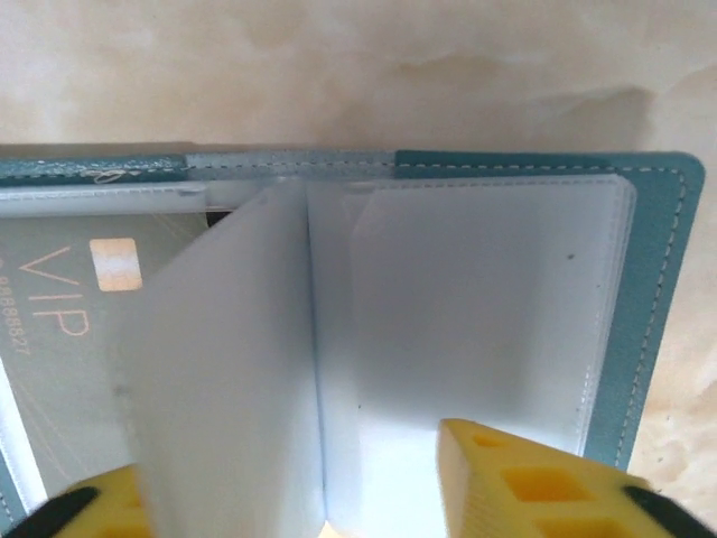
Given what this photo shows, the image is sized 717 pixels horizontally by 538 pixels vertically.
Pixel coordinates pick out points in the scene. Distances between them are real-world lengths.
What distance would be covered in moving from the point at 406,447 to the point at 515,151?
0.241ft

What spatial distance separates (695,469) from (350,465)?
0.393 ft

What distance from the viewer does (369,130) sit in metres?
0.092

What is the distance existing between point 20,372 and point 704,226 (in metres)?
0.167

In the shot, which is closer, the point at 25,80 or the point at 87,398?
the point at 25,80

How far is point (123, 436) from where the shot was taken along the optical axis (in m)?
0.105

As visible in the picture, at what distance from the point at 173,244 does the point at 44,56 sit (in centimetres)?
4.0

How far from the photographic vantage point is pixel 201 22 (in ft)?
0.266

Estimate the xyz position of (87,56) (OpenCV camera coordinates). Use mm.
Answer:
(-50, -40, 81)

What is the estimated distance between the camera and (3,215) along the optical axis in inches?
3.35

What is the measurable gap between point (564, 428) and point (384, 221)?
0.075 meters

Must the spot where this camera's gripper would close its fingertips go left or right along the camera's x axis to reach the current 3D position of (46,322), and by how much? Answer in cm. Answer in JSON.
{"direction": "left", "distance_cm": 6.5}

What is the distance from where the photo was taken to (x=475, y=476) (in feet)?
0.219

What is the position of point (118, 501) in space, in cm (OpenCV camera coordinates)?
(-3.4, 3.2, 6.1)

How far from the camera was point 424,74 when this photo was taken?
3.51 inches

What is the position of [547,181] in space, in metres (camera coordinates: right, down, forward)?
(0.040, -0.020, 0.093)

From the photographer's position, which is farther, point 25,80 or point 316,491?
point 316,491

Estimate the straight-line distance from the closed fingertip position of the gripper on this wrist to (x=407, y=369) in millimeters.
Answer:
18

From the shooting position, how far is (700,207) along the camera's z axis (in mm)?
108

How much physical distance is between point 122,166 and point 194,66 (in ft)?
0.080

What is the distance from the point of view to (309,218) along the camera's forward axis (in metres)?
0.089

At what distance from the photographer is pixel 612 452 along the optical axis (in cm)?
12.8

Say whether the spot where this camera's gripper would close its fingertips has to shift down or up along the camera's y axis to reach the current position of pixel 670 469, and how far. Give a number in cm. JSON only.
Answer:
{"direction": "down", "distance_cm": 2.8}

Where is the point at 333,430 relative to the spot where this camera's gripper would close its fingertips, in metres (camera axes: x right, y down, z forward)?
(-0.007, 0.001, 0.010)
